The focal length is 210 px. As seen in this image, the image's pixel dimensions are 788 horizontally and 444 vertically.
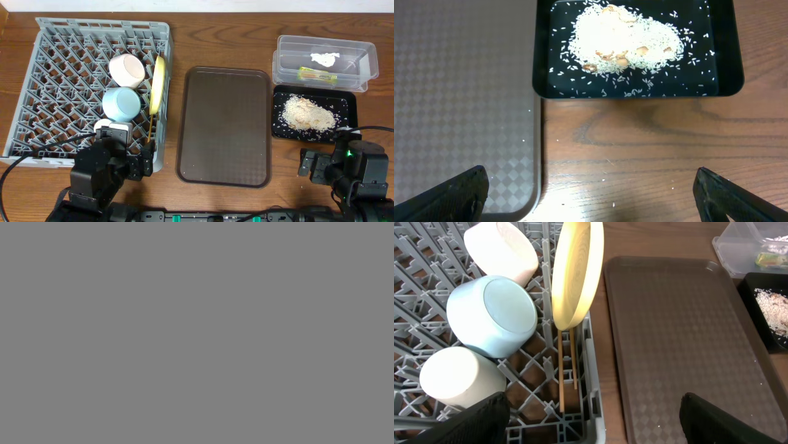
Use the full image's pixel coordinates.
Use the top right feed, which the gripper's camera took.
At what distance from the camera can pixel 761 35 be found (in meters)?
0.311

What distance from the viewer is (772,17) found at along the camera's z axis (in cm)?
31.5

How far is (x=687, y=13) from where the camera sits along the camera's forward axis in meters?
0.319

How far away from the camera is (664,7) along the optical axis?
32.2 centimetres

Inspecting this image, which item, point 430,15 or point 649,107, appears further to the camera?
point 430,15

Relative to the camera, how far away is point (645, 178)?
0.286m

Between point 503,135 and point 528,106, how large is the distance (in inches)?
2.17

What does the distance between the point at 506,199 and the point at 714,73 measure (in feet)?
1.132

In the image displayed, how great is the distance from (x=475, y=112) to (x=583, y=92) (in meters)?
0.168

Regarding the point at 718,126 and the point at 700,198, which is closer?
the point at 700,198

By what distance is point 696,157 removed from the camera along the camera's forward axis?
28.7 cm

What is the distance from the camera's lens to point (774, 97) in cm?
29.4

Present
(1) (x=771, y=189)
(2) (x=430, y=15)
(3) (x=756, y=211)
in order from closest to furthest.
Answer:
1. (3) (x=756, y=211)
2. (1) (x=771, y=189)
3. (2) (x=430, y=15)

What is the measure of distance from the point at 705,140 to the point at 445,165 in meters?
0.373

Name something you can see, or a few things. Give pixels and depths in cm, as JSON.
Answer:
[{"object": "black tray", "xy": [667, 81], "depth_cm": 30.3}]

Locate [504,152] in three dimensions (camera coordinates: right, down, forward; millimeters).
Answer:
(-124, 59, 299)

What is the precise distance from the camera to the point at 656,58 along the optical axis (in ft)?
1.008

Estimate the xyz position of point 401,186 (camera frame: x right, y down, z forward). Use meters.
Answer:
(-0.276, 0.110, 0.299)
